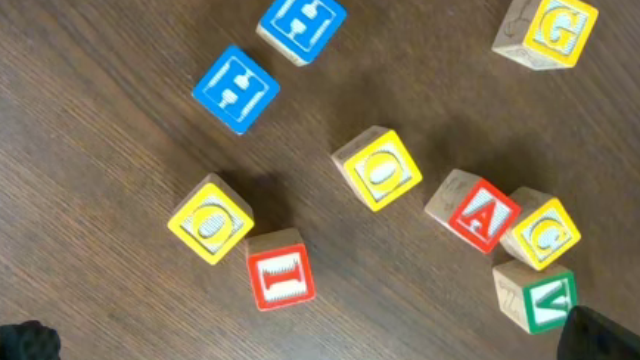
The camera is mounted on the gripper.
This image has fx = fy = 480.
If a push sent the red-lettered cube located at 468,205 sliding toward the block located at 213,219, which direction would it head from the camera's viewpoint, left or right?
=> Left
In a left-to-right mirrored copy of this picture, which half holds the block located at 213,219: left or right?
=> Right
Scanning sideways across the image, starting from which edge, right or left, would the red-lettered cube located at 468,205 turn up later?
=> Left
